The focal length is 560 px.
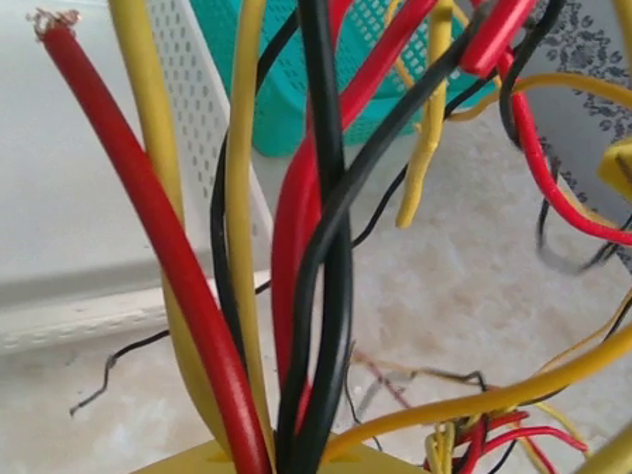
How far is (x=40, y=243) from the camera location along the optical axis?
360 mm

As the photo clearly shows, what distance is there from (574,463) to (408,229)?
0.813 ft

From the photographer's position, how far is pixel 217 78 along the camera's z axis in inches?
15.59

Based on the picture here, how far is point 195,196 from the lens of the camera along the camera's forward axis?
428 mm

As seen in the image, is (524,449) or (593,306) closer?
(524,449)

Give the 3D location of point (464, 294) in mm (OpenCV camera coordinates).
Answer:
(137, 53, 524)

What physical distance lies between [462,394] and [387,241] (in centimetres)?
14.6

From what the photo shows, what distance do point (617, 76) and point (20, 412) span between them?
734 millimetres

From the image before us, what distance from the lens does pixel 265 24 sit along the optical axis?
0.579 m

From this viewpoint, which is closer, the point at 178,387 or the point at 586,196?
the point at 178,387

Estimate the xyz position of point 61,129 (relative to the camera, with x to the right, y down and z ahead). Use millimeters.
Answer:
(-193, -82, 409)

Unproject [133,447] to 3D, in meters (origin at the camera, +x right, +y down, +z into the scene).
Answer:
(-0.111, 0.128, 0.327)

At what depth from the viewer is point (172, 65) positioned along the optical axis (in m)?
0.447

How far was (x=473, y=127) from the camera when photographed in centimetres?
66.9

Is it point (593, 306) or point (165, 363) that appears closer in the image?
point (165, 363)

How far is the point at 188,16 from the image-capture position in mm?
418

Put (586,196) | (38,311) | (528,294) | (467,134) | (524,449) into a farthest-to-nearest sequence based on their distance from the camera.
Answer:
(586,196), (467,134), (528,294), (524,449), (38,311)

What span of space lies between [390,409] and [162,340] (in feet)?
0.590

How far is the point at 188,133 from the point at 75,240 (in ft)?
0.405

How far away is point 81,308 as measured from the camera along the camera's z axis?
27.2 centimetres

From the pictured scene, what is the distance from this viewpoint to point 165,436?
339 mm

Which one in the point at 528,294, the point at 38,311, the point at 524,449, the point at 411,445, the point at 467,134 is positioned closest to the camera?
the point at 38,311

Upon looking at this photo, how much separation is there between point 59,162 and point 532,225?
1.591 feet
